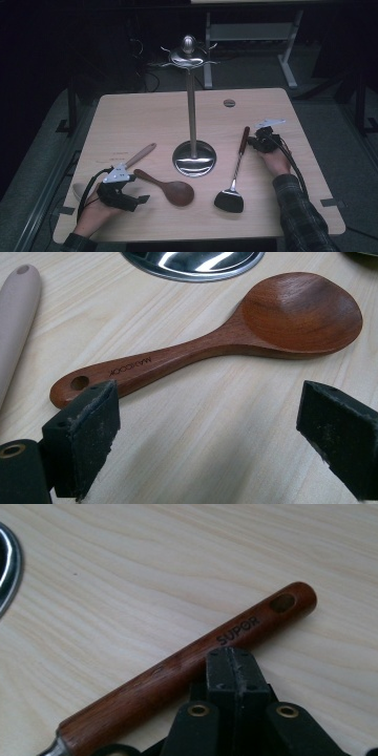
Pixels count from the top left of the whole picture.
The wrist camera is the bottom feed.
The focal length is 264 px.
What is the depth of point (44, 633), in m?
0.134
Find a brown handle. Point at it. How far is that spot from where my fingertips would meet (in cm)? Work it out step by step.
Where the fingertips would meet: pixel (222, 664), depth ≈ 11.2 cm
Brown handle: pixel (187, 667), depth ≈ 9.3 cm
Ahead = object depth - fingertip depth = 9.3 - 11.2 = -1.9 cm
Right of the fingertips ≈ -1.4 cm
Down from the fingertips ≈ 0.0 cm
Distance = √(ahead² + right² + down²) = √((-1.9)² + (-1.4)² + 0.0²) = 2.4 cm
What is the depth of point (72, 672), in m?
0.124
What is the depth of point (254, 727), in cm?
7.4
